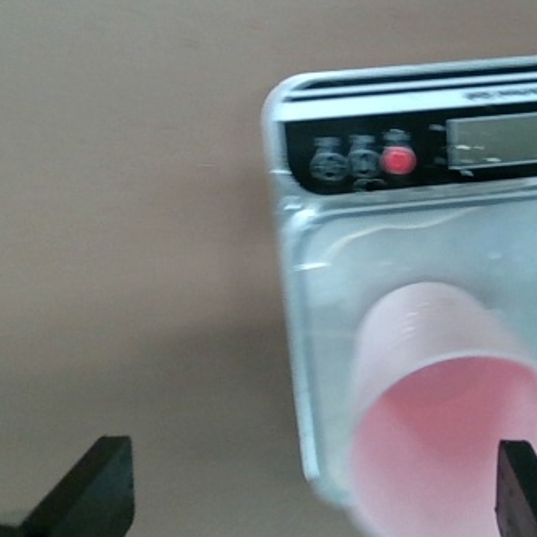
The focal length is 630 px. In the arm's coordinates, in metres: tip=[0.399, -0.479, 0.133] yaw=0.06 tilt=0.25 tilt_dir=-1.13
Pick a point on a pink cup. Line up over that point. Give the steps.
Pink cup: pixel (410, 502)
Spot straight below the gripper: (307, 282)
Error right in the picture ≈ 0.030 m
Error up in the picture ≈ -0.048 m
Picture right, in the arm's axes = (cos(yaw), sin(yaw)) = (cos(0.06), sin(0.06)) = (0.998, 0.060)
Picture up, in the arm's axes = (-sin(yaw), cos(yaw)) = (-0.060, 0.998)
Move = error right · picture right + error up · picture up = 0.030 · (0.998, 0.060) + (-0.048) · (-0.060, 0.998) = (0.033, -0.046) m
Goal = tip + move = (0.399, -0.479) + (0.033, -0.046) = (0.432, -0.525) m
Length of the move = √(0.033² + (-0.046)²) = 0.057 m
Already lined up (within 0.02 m)? 0.057 ≥ 0.02, so no
